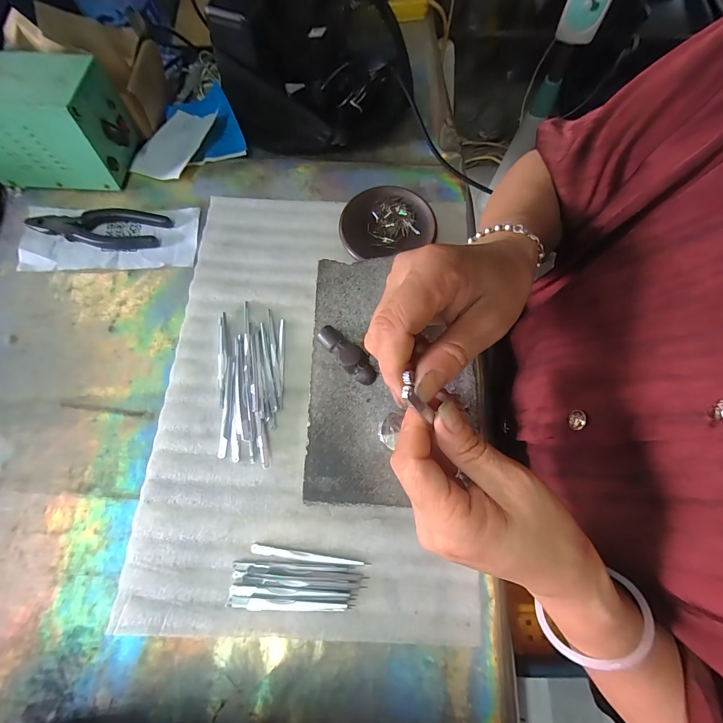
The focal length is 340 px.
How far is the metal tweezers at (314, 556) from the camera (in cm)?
31.2
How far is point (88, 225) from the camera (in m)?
0.403
